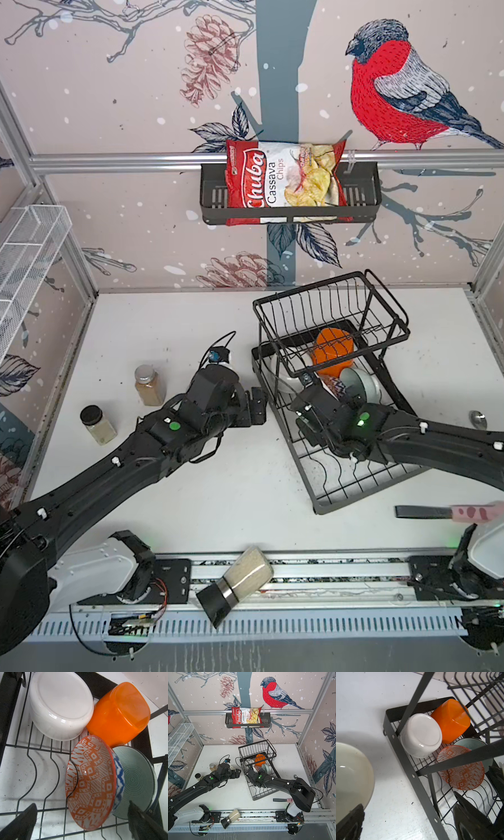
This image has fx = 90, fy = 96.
Input: How far does the camera sit from pixel column 349, row 760?
Output: 0.157 meters.
Input: What's the z-distance of pixel column 393, row 797 from the camera?
Output: 0.228 meters.
Input: Need to know the nearer one: pixel column 410, row 816 or pixel column 456, row 716.
Output: Pixel column 410, row 816.
Input: Give me the depth of pixel column 349, row 713.
Output: 0.233 meters.
Input: Is pixel column 381, row 714 nearer than 0.4 meters to the camera or not?
Output: Yep.
